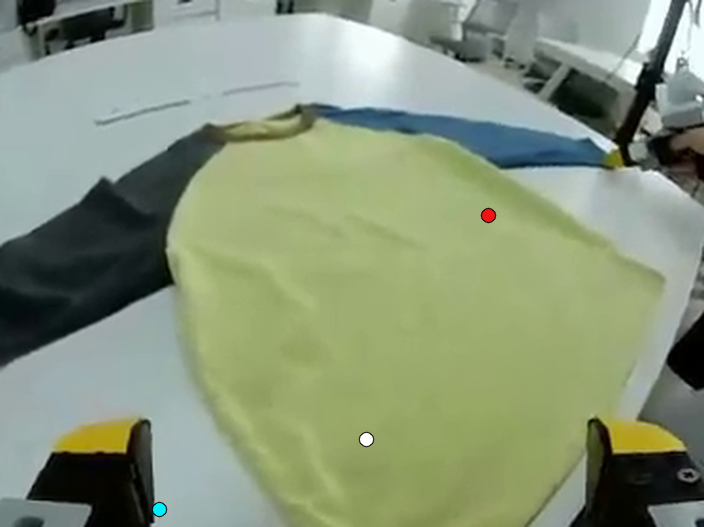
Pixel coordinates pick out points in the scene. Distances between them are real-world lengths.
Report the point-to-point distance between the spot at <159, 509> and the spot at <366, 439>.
The Euclidean distance from the spot at <159, 509> to the spot at <366, 439> measures 11.0 cm.
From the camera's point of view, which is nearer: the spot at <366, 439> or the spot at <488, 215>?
Of the spot at <488, 215> and the spot at <366, 439>, the one nearer the lens is the spot at <366, 439>.
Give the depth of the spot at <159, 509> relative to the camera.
The spot at <159, 509> has a depth from the camera of 14.6 cm.
